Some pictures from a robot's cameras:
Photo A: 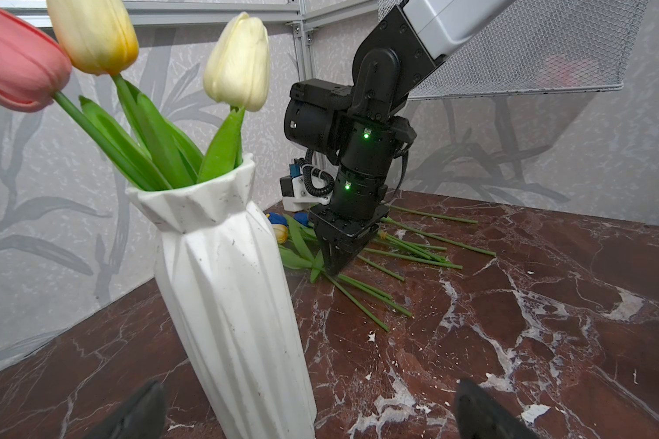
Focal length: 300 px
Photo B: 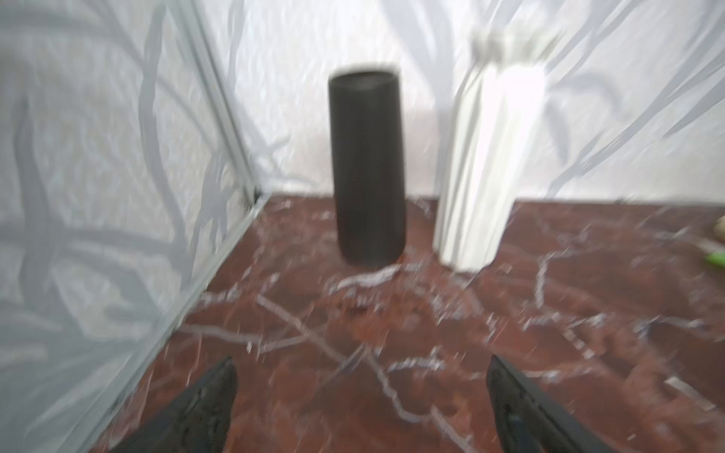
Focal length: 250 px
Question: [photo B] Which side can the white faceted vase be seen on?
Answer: Right.

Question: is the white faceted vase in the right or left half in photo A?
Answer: Left.

